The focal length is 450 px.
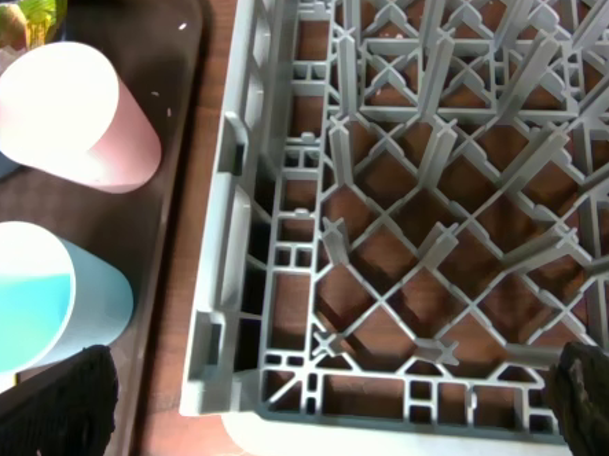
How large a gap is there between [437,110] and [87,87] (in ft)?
0.735

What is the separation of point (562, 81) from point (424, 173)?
0.121 metres

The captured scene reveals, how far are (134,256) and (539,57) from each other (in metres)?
0.281

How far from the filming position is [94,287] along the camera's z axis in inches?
9.81

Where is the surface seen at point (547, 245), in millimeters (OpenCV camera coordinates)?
(135, 10, 240)

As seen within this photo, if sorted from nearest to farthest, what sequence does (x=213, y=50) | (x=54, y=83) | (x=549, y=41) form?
(x=549, y=41) < (x=54, y=83) < (x=213, y=50)

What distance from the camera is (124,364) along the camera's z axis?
297mm

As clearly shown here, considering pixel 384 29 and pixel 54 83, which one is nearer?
pixel 54 83

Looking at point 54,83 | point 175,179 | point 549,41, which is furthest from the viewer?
point 175,179

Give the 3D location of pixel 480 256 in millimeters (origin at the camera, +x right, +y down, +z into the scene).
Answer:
(114, 18, 282)

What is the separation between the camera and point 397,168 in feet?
0.996

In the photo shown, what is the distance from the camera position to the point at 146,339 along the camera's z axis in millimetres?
297

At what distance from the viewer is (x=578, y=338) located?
259 millimetres

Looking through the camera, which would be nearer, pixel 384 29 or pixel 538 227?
pixel 538 227

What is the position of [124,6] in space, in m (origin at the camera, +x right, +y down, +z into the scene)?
(-0.148, -0.183, 0.369)

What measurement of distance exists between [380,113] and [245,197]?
124mm

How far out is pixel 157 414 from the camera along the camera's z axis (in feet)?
0.953

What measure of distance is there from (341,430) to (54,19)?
1.004 feet

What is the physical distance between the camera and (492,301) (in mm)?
277

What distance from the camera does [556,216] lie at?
26.2cm

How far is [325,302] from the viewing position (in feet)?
0.957

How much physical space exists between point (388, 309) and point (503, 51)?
7.75 inches

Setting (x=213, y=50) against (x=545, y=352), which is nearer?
(x=545, y=352)
